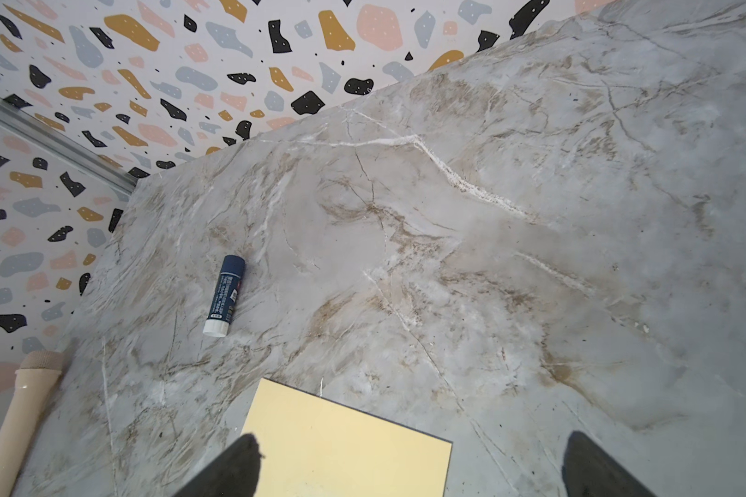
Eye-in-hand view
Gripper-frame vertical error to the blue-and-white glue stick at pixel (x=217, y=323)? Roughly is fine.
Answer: down by 14 centimetres
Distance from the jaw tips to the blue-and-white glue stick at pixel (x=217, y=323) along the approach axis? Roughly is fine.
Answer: 25 centimetres
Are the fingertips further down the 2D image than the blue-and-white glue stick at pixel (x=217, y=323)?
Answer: yes
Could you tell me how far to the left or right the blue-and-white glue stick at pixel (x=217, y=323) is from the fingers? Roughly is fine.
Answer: left by 23 centimetres
